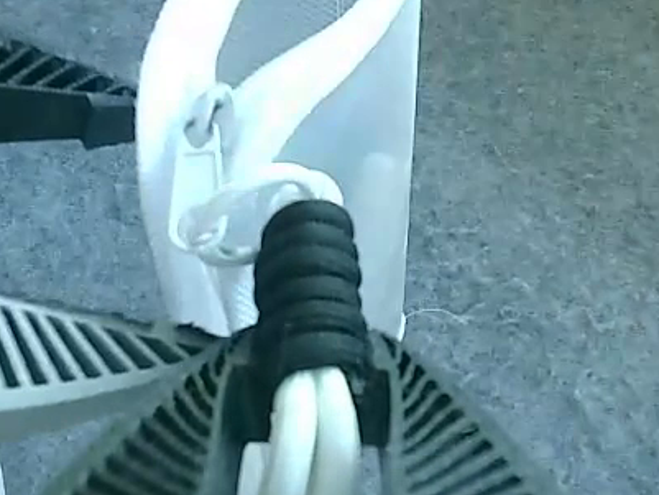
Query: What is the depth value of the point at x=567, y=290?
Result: 34.8 cm
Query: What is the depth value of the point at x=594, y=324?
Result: 33.9 cm
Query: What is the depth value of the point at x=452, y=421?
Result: 9.9 cm
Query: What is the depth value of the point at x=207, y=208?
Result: 13.8 cm
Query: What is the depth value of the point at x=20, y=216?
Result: 37.3 cm
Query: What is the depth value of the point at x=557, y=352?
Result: 33.3 cm
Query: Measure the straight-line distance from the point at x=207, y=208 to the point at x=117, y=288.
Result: 23.0 cm
